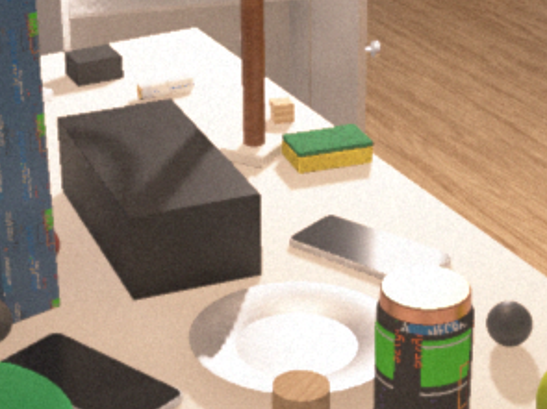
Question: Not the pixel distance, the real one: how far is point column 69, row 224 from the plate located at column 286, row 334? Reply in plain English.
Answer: Just about 1.0ft.

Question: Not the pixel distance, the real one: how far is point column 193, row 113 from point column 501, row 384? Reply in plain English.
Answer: Just about 2.1ft.

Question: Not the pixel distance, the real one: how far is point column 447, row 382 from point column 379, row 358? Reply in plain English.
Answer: Just about 0.2ft.

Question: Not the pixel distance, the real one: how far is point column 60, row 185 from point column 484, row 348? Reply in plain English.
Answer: Just about 1.7ft.

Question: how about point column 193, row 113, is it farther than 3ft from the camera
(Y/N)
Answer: Y

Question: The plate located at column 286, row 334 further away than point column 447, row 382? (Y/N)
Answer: Y

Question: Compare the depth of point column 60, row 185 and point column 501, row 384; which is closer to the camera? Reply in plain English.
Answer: Point column 501, row 384 is closer.

